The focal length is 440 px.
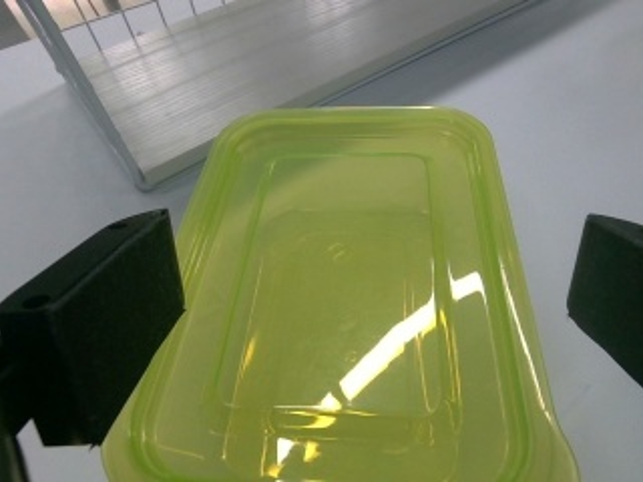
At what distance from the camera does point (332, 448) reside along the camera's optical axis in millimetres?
147

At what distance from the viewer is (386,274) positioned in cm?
18.9

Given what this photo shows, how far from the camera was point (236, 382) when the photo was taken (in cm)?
16.6

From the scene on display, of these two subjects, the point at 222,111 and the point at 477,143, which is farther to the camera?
the point at 222,111

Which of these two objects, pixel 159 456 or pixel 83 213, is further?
pixel 83 213

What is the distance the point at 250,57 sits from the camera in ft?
0.949

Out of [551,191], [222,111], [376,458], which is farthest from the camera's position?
[222,111]

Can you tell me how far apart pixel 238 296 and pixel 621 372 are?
153 mm

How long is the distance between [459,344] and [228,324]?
3.66 inches

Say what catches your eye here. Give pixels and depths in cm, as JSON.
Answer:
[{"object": "green container", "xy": [352, 302], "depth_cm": 18.2}]

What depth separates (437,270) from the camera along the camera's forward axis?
187mm

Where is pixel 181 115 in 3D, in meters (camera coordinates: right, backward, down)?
(-0.080, -0.255, -0.072)

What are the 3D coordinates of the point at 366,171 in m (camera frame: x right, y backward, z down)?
(0.024, -0.230, -0.037)

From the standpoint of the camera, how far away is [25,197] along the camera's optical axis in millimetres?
245

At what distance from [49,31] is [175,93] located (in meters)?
0.090

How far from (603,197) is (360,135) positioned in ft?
0.417

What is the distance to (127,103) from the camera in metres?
0.268

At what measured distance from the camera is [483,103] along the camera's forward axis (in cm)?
25.9
